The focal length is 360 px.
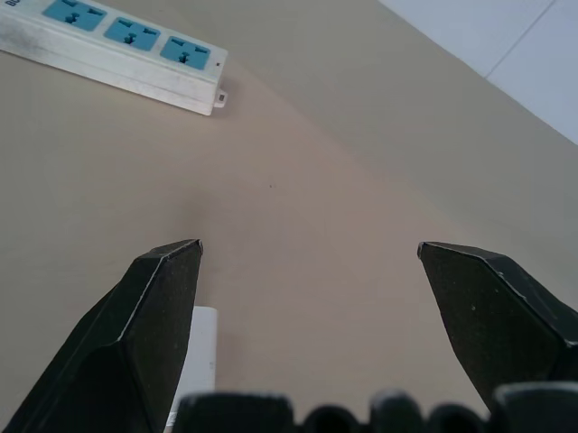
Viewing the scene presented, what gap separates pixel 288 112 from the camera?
0.347 metres

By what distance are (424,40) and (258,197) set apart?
490mm

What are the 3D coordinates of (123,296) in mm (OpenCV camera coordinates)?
(-29, 15, 65)

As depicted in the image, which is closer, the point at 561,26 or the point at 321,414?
the point at 321,414

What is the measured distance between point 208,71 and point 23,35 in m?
0.127

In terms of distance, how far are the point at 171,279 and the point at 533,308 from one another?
0.070 metres

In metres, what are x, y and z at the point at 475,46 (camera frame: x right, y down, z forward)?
(0.289, -0.257, 0.533)

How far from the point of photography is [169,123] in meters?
0.281

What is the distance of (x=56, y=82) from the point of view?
0.857 ft

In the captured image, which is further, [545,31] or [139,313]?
[545,31]

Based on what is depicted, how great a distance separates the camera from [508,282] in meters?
0.067

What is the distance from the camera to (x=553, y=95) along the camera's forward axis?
0.510 meters

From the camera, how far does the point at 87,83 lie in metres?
0.272

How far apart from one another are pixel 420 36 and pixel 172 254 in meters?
0.648

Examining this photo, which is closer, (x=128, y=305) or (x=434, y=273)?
(x=128, y=305)

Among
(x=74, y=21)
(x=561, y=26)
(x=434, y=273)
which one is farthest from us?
(x=561, y=26)

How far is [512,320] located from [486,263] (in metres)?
0.012

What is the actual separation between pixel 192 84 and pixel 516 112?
0.532 metres

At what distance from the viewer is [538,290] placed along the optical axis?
6.6cm

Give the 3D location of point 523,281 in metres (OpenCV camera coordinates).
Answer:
(0.046, 0.013, 0.068)

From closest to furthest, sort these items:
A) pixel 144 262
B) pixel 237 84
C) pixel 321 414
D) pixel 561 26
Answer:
1. pixel 321 414
2. pixel 144 262
3. pixel 237 84
4. pixel 561 26

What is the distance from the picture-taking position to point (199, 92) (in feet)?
0.914

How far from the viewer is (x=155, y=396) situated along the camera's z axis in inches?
2.59
